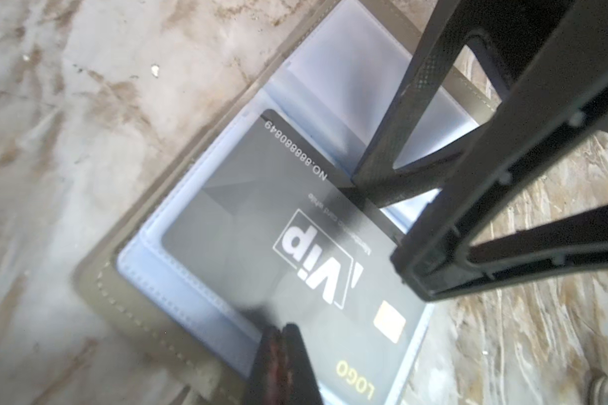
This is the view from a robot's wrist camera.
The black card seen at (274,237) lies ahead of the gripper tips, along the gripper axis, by 1.8 cm.
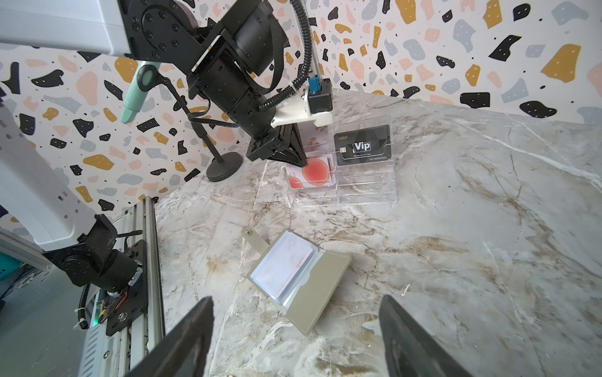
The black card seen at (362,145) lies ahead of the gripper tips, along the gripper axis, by 30.0 cm.
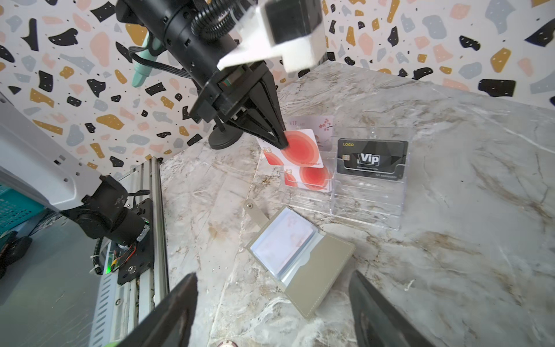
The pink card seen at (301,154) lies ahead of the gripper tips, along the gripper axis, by 18.7 cm.
